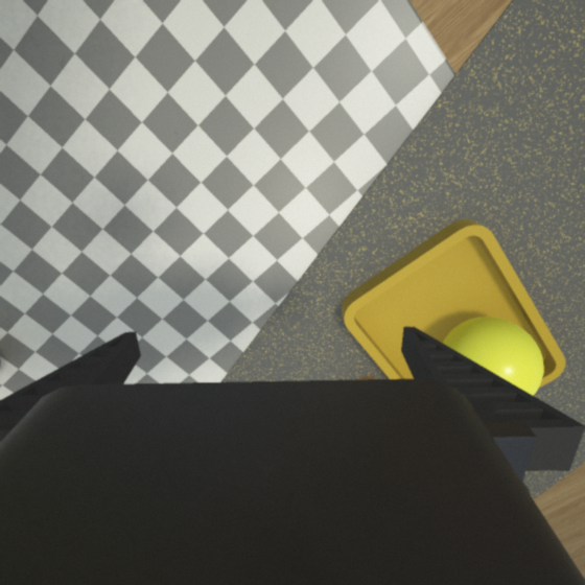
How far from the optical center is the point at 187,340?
311 millimetres

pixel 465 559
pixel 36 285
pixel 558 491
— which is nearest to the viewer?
pixel 465 559

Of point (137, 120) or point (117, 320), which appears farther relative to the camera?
point (117, 320)

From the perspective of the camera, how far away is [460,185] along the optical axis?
0.853 ft

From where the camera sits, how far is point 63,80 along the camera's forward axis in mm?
234

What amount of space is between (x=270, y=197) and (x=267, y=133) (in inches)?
1.63

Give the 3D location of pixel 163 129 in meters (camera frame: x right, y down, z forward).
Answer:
(-0.083, -0.105, 0.245)

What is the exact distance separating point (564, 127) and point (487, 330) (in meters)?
0.139

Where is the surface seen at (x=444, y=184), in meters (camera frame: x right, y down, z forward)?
(0.103, -0.073, 0.259)

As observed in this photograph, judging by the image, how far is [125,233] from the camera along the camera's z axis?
27.4cm

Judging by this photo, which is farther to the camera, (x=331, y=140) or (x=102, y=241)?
(x=102, y=241)

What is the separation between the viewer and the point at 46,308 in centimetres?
29.8

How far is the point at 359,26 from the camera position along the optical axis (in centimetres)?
22.4

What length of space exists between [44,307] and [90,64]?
17.9 centimetres

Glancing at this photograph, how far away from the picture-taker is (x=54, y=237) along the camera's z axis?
274 millimetres

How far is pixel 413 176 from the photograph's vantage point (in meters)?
0.257

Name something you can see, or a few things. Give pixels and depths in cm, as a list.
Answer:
- ball [499,350]: 24.7 cm
- tray [444,298]: 29.2 cm

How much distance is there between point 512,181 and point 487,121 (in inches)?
1.75
